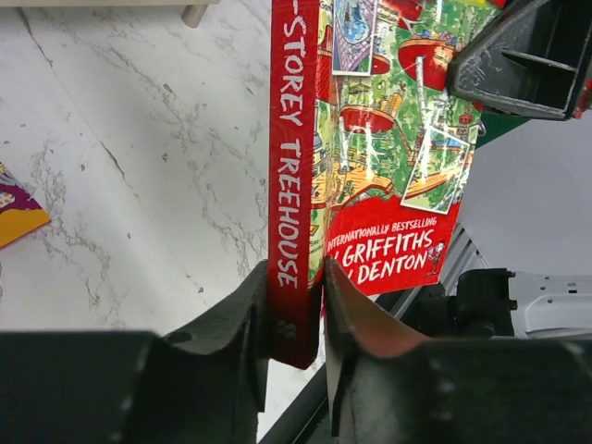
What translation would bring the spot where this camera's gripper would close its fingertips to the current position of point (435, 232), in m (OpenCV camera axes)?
(0.072, -0.014, 0.040)

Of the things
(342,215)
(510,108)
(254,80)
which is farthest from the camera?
(254,80)

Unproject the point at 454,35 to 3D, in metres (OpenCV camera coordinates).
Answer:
(0.068, -0.083, 0.158)

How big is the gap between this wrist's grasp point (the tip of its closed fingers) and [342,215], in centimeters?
2.9

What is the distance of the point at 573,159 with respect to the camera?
0.616 m

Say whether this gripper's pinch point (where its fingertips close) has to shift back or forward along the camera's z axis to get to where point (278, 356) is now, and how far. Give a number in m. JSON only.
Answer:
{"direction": "back", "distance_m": 0.027}

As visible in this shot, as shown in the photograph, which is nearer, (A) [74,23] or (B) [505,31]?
(B) [505,31]

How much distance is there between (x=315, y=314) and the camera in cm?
12.0

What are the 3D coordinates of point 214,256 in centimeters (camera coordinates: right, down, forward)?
(-9.5, 3.7, 39.6)

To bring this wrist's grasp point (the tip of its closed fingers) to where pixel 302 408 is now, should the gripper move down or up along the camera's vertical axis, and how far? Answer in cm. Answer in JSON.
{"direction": "down", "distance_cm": 18.5}

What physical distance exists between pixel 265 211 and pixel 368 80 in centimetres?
33.4

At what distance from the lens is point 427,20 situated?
147 millimetres

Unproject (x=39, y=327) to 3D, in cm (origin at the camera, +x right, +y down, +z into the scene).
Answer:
(-20.4, 8.2, 27.9)

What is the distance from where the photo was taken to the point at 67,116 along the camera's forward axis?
0.354 meters

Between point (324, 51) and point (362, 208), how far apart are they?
7.2cm

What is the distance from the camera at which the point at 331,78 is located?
0.118 meters

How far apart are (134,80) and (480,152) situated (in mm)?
615

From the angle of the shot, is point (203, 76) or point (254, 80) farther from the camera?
point (254, 80)

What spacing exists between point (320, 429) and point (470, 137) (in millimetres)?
350

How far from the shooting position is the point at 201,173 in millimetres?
425

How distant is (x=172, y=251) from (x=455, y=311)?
0.381m

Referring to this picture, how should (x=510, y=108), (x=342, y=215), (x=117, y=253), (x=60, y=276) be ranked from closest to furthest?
(x=342, y=215) → (x=510, y=108) → (x=60, y=276) → (x=117, y=253)

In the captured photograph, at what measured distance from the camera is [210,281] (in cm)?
38.2

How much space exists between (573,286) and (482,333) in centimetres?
11.7

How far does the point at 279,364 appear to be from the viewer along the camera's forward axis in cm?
39.6

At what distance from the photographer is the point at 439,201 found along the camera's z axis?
0.184 m

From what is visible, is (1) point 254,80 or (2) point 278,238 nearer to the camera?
(2) point 278,238
